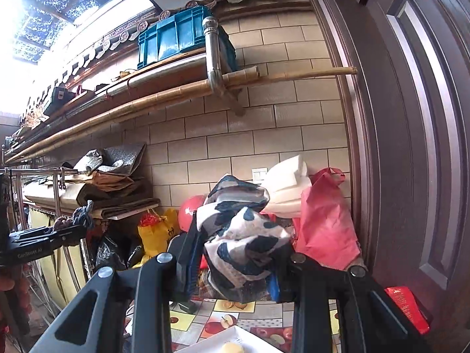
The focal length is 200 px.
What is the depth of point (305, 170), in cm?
89.7
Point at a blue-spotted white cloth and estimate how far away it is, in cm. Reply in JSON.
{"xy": [232, 258], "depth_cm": 8.3}
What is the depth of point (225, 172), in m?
1.158
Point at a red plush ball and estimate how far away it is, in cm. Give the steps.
Pixel: (187, 210)
Endpoints: (179, 227), (197, 195)
Size in the image = √((197 - 179)² + (227 - 195)²) = 37 px
Real size ≈ 19.1 cm
Depth = focal length × real size / size in the image = 200 × 19.1 / 37 = 103.2 cm
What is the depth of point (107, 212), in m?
0.820
